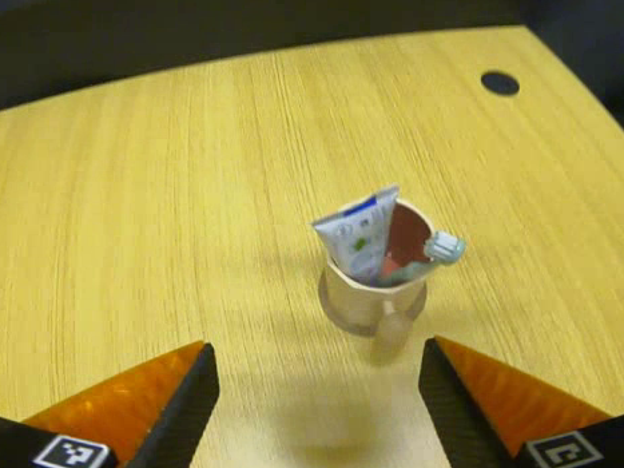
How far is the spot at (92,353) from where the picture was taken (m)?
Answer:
~0.296m.
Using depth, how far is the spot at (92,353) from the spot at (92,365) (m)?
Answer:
~0.011m.
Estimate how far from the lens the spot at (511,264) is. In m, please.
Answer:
~0.333m.
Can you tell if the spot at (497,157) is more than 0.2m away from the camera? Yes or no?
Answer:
Yes.
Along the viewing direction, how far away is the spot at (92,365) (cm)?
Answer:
~29.2cm.
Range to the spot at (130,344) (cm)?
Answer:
~30.0cm.
